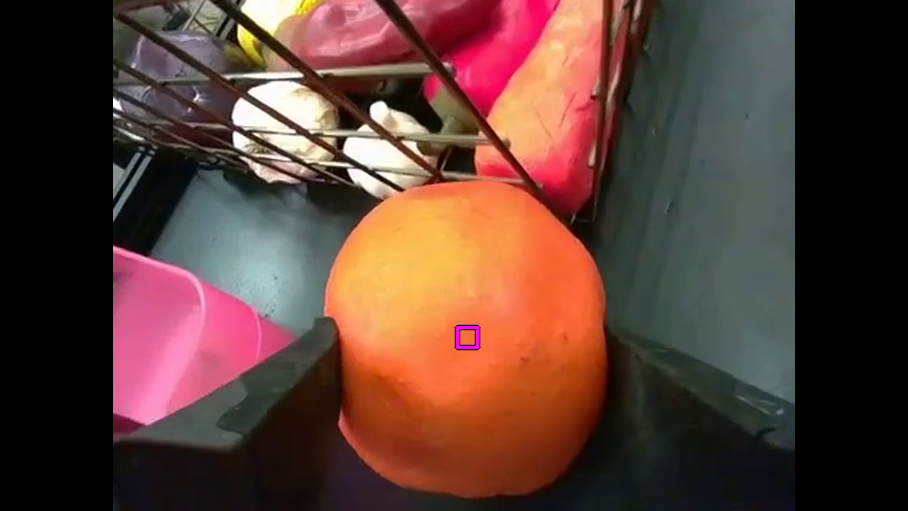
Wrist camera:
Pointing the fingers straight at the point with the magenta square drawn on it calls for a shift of 0.1 inches left and 0.5 inches up.
